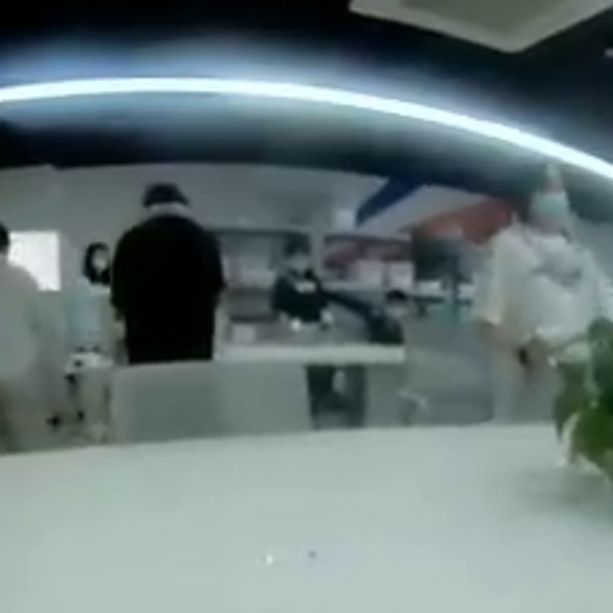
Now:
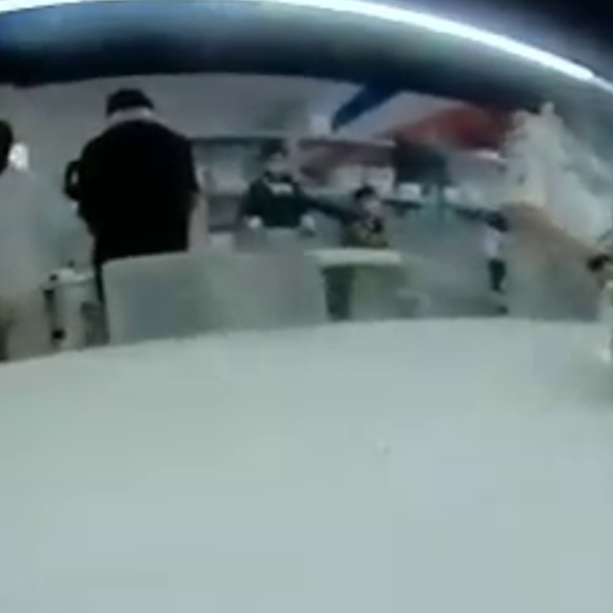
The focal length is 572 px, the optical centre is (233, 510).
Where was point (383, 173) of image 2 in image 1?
[402, 268]
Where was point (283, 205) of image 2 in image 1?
[305, 301]
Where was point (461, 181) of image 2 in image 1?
[473, 277]
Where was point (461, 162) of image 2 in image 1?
[473, 257]
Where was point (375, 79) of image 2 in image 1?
[397, 173]
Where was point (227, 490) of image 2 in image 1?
[170, 583]
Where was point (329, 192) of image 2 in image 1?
[349, 286]
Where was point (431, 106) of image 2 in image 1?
[453, 199]
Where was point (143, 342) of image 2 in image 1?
[139, 443]
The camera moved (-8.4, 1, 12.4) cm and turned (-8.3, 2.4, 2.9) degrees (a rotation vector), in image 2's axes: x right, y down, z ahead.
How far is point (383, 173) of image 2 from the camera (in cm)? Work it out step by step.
Same point in image 1: (402, 268)
Lens distortion: too large to triangulate
Depth ≈ 347.5 cm
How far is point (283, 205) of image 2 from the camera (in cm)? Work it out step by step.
Same point in image 1: (305, 301)
Lens distortion: too large to triangulate
Depth ≈ 334.2 cm
